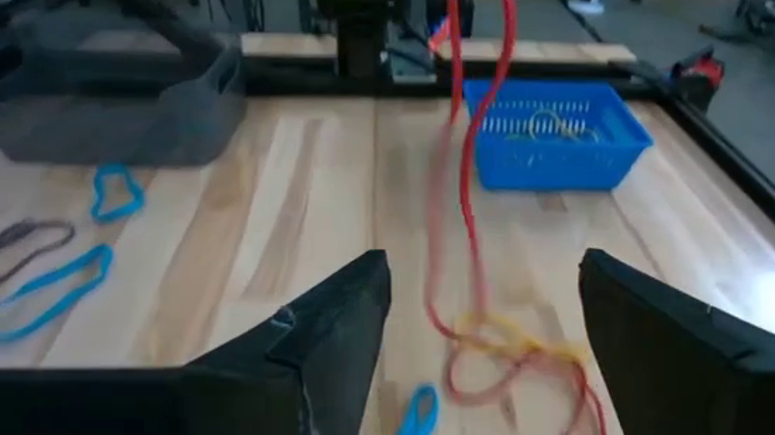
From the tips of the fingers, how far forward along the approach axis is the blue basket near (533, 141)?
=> 27.0 cm
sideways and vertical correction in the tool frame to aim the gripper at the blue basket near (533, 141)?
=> 5.8 cm right / 3.5 cm down
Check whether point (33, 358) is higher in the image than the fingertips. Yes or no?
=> No
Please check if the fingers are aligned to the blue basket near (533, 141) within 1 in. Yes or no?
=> No
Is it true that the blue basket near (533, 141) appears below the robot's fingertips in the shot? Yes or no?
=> No
